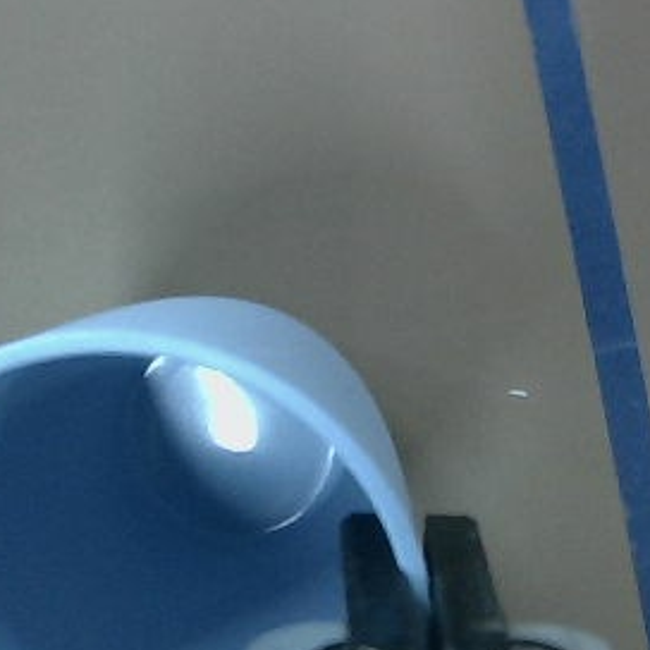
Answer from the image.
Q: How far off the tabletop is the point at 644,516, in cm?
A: 0.0cm
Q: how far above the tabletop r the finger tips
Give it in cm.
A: 8.6cm
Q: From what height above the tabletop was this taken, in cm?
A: 24.0cm
